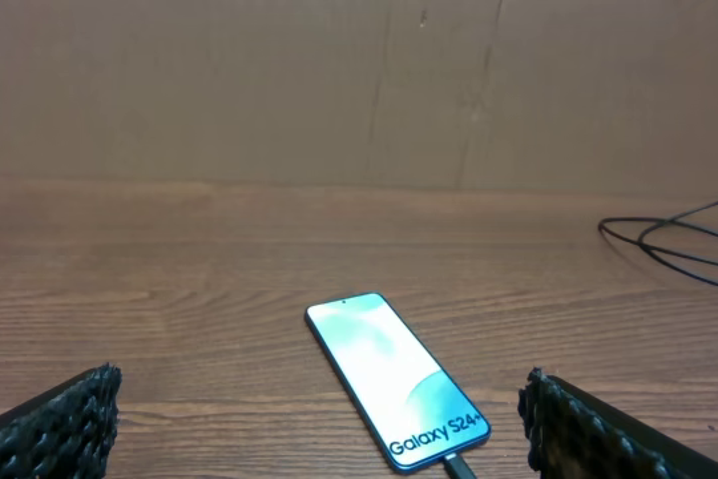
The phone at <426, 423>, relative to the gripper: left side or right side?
The phone at <426, 423>? right.

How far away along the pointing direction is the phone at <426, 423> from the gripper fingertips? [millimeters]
128 mm in the pointing direction.

